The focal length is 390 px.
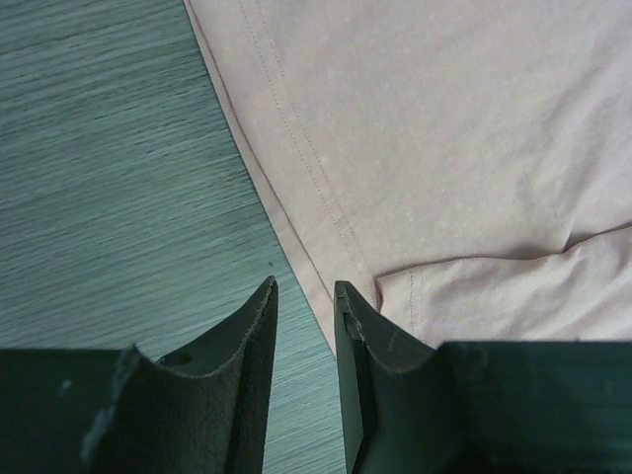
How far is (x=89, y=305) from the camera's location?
0.187m

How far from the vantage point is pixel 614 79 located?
0.687ft

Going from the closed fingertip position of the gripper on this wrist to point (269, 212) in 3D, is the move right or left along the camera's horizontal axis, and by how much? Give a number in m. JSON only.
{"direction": "left", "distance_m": 0.020}

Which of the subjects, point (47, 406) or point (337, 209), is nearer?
point (47, 406)

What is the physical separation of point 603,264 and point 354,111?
0.174 m

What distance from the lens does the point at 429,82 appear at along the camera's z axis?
190mm

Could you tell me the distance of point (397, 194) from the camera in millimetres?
204

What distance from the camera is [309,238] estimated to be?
200 mm

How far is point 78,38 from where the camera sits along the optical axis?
0.156 m

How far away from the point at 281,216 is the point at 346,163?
4.2 cm

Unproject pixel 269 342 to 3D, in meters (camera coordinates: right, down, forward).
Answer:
(-0.014, 0.031, 0.116)

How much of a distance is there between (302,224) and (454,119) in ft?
0.311

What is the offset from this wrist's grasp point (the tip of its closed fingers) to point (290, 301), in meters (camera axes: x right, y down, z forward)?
(-0.011, 0.016, 0.061)

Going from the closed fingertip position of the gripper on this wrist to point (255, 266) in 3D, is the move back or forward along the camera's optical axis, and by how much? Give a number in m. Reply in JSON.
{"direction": "forward", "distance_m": 0.051}

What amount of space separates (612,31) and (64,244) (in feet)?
0.969

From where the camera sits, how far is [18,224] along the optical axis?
171 mm

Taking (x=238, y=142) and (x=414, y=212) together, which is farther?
(x=414, y=212)

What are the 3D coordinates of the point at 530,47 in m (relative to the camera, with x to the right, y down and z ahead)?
(0.109, -0.098, 0.196)

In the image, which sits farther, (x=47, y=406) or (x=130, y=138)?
(x=130, y=138)

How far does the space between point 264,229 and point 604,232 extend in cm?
20.9

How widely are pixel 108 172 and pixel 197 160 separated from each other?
0.039 meters

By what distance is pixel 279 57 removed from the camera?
0.173 metres

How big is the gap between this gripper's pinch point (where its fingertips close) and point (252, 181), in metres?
0.067

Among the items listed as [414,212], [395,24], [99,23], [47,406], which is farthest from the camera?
[414,212]

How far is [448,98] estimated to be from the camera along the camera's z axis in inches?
7.66

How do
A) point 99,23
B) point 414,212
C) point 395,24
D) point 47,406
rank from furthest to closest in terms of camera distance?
1. point 414,212
2. point 395,24
3. point 99,23
4. point 47,406

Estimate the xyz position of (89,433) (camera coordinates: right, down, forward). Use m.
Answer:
(-0.018, 0.015, 0.030)
